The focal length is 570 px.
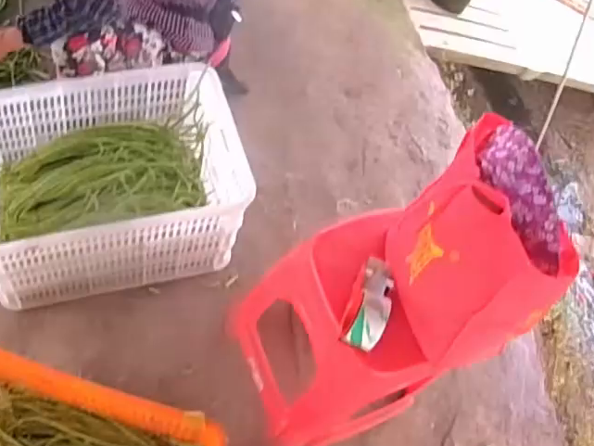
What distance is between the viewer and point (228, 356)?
130.4 centimetres

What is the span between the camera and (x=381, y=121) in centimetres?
182.3

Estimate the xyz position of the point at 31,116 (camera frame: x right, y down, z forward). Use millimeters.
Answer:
(-641, -273, 1271)

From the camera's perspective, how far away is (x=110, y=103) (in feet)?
4.355

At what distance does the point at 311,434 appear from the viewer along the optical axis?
113.9cm

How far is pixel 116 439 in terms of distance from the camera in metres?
1.030

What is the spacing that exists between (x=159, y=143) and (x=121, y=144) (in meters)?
0.108

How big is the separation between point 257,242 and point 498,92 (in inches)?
79.48

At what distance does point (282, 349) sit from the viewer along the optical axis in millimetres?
1357

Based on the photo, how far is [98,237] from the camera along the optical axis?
3.750 feet

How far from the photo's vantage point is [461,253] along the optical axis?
78.8 centimetres

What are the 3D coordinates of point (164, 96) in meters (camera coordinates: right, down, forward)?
(-0.330, -0.324, 1.388)

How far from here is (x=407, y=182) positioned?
1733 mm

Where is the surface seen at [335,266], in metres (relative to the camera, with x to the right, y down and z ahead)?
(0.064, 0.072, 0.946)
